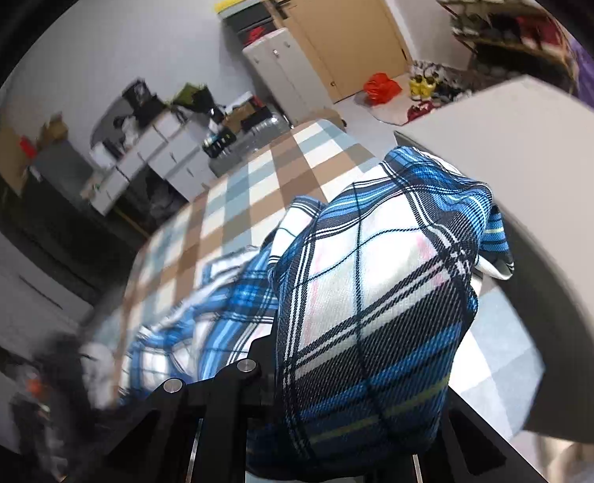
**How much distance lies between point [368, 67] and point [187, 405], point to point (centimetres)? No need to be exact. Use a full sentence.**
Taking depth into account, point [368, 67] and point [187, 405] are 207 cm apart.

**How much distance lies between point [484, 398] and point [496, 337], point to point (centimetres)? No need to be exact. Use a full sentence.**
Taking depth into account, point [484, 398] and point [496, 337] are 5 cm apart.

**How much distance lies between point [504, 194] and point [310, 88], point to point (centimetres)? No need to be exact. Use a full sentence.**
Taking depth into account, point [504, 194] and point [310, 88] are 133 cm apart.

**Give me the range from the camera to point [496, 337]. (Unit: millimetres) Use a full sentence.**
Point [496, 337] is at a depth of 128 mm.

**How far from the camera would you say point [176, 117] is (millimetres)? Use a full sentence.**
The range from the camera to point [176, 117] is 1213 mm.

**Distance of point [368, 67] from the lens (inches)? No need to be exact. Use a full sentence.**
Point [368, 67] sits 58 in from the camera.

